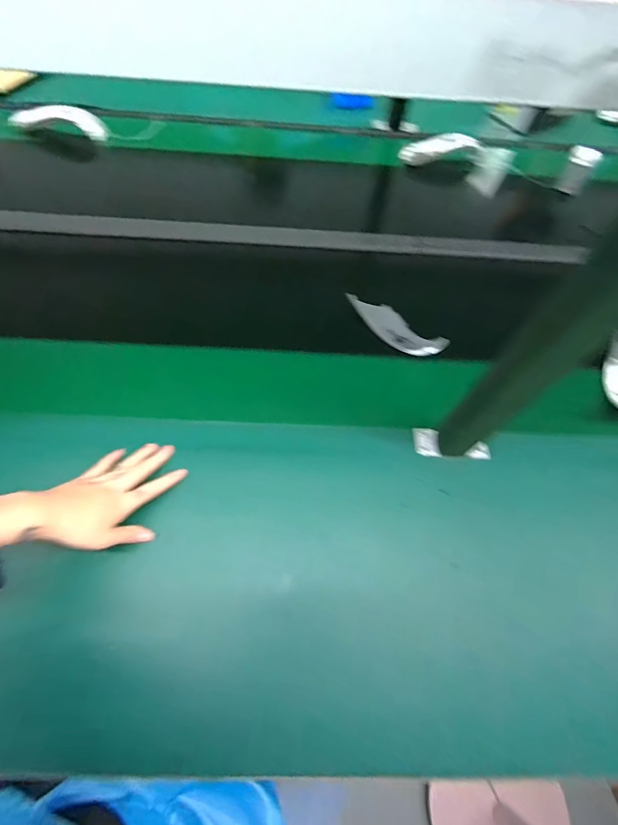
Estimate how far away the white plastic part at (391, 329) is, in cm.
62.1
